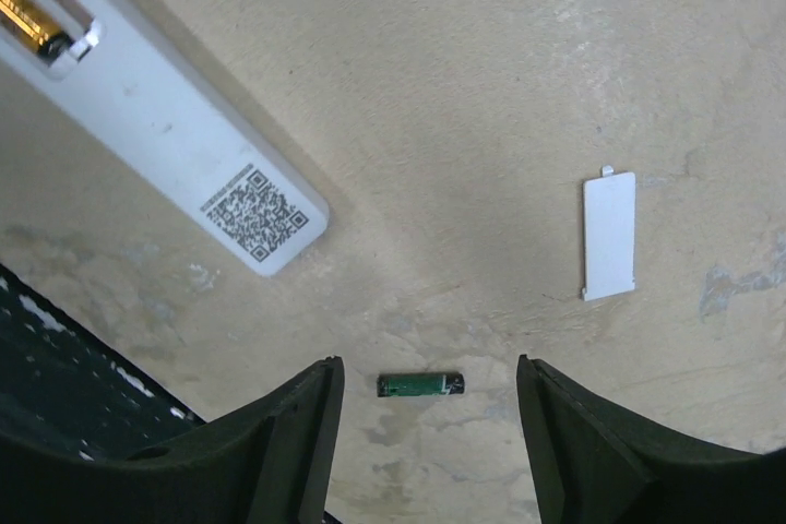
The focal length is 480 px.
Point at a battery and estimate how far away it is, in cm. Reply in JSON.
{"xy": [413, 384], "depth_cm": 23.6}
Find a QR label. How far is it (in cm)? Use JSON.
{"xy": [252, 213], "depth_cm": 16.7}
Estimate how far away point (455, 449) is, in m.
0.265
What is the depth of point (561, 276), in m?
0.227
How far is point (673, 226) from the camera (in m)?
0.225
